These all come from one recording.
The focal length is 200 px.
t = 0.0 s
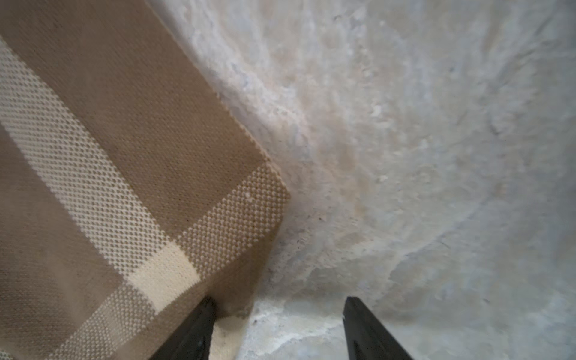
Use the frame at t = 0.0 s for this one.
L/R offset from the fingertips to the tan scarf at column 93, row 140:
Left by 8.2 cm.
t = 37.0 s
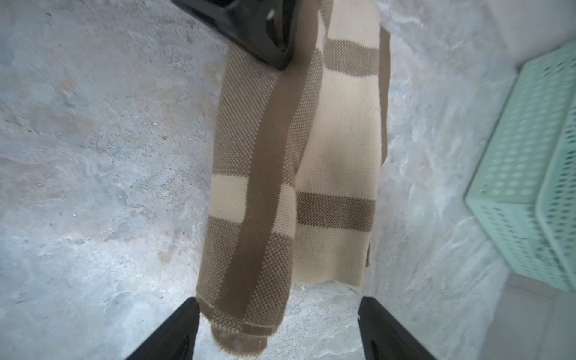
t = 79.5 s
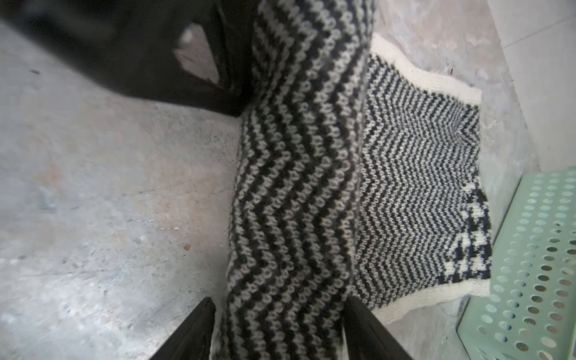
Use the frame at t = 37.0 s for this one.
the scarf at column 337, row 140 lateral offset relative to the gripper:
Right by 5.7 cm.
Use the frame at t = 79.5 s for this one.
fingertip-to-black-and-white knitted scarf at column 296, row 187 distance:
5.0 cm.
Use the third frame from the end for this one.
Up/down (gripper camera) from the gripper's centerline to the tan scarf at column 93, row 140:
Up.
